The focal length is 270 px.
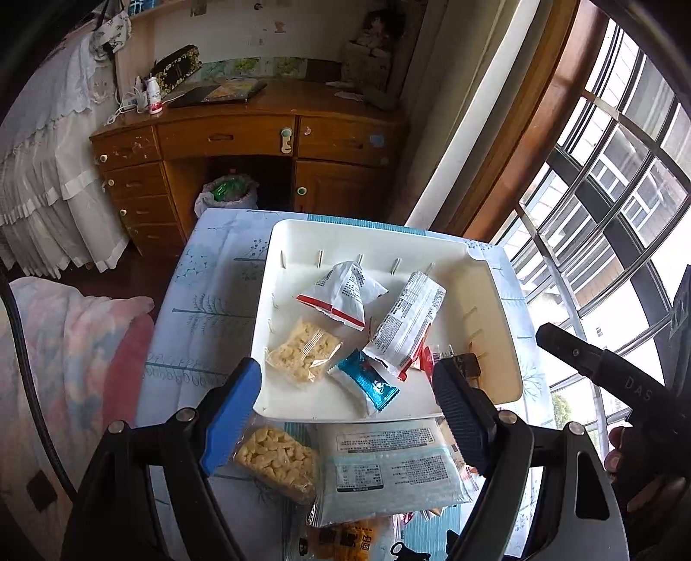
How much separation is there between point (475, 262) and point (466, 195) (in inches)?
15.05

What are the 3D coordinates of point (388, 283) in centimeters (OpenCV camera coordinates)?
(7.1, -1.4, 41.6)

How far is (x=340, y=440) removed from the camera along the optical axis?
0.833 ft

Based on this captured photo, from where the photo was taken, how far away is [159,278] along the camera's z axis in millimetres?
1054

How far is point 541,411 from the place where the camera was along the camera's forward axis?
33.2 cm

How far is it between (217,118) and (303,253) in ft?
2.03

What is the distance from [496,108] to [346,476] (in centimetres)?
77.8

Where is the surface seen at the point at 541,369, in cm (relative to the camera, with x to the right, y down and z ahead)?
(36.8, 14.3, 37.7)

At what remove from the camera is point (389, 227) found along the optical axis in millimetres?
490

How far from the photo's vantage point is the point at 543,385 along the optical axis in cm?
36.0

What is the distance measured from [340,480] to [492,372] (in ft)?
0.81

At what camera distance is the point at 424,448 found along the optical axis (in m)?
0.24

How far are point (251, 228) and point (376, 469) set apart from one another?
40.7 cm

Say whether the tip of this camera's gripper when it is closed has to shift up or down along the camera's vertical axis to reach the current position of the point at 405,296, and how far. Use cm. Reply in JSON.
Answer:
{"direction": "up", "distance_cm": 3.0}

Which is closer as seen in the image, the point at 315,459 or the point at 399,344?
the point at 315,459

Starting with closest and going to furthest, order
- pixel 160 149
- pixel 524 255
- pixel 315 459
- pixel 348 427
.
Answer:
1. pixel 315 459
2. pixel 348 427
3. pixel 524 255
4. pixel 160 149

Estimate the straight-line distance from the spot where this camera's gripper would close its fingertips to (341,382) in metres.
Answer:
0.20

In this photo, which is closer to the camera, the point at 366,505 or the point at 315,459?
the point at 366,505

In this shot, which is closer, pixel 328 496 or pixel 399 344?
pixel 328 496

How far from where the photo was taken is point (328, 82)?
0.82 m

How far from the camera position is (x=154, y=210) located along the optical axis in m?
0.88

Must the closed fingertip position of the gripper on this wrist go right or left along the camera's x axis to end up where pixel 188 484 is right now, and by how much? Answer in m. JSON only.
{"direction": "left", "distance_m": 0.039}

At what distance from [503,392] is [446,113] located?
58.6 centimetres

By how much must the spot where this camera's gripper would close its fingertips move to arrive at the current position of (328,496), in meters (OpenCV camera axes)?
(-0.014, 0.151, 0.060)

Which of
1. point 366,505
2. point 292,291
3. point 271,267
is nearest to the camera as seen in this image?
point 366,505

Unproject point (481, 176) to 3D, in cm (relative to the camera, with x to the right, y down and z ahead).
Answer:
(36.6, -30.8, 59.0)

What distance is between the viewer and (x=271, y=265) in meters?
0.30
